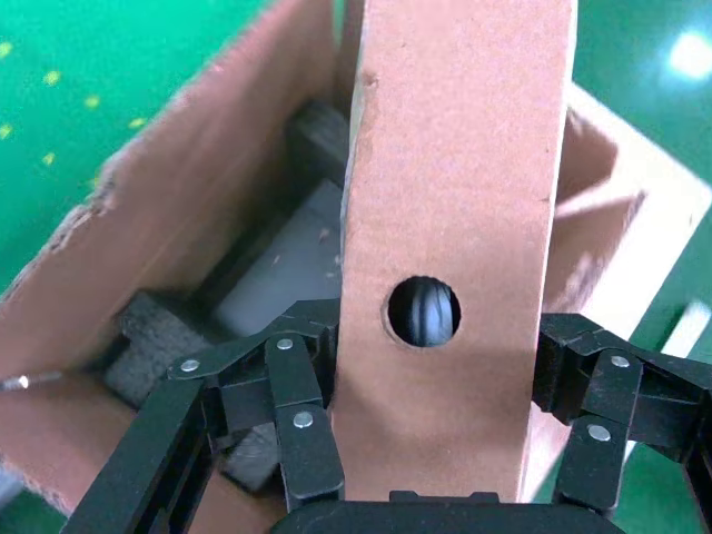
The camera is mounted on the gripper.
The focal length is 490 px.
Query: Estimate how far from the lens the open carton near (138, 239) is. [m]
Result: 0.404 metres
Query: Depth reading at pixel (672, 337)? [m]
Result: 1.078 metres
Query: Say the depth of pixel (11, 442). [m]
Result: 0.346 metres
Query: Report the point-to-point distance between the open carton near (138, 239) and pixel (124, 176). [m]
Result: 0.086 metres
